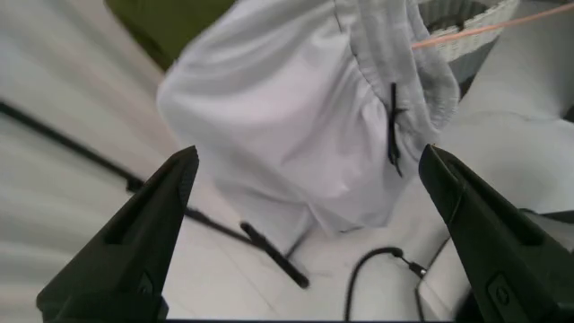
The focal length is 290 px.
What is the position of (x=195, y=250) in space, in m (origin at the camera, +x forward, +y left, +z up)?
(1.363, 0.428, -0.415)

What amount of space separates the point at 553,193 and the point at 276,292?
103.0 cm

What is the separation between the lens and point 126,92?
3.897ft

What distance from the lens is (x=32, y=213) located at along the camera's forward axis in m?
1.191

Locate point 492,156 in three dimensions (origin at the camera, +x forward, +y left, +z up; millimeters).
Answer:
(1084, -776, 22)

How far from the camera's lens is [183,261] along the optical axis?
1357mm

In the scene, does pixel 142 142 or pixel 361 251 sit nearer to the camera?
pixel 361 251

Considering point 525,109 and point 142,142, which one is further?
point 142,142

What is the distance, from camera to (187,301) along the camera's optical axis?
4.128 ft

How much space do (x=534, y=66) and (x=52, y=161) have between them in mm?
1970

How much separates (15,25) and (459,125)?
1581 mm

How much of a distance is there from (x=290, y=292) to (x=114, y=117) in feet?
3.326

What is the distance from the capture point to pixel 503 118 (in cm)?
113.3

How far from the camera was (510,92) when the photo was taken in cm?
117.1

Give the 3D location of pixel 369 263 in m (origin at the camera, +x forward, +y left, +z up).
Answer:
(1.070, -0.306, -0.372)

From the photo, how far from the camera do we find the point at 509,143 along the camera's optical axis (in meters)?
1.083

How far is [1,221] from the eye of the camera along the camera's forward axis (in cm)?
110.0

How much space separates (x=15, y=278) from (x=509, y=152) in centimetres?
204.5

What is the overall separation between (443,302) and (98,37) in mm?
1364

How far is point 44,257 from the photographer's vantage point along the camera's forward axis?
1274 mm
